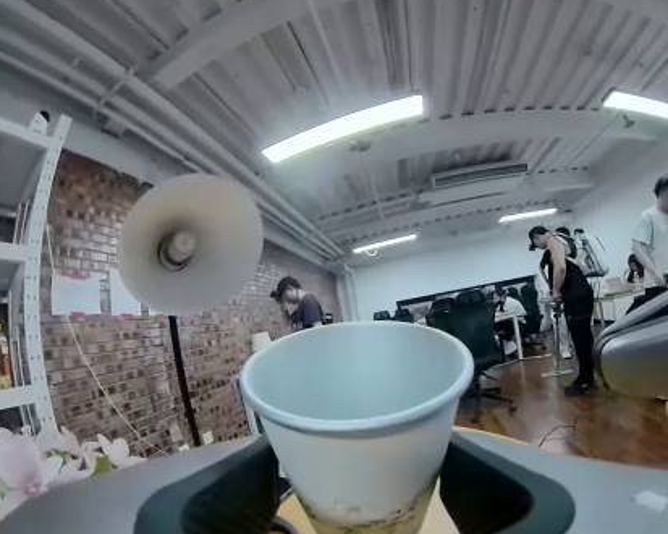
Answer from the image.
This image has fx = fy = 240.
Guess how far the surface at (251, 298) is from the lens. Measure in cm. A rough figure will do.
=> 256 centimetres
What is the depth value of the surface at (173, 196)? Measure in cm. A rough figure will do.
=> 19 centimetres
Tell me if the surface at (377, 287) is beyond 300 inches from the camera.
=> no
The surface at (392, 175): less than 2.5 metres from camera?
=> no
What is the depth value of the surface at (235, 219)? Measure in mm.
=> 244 millimetres
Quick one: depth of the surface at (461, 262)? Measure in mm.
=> 4627 millimetres
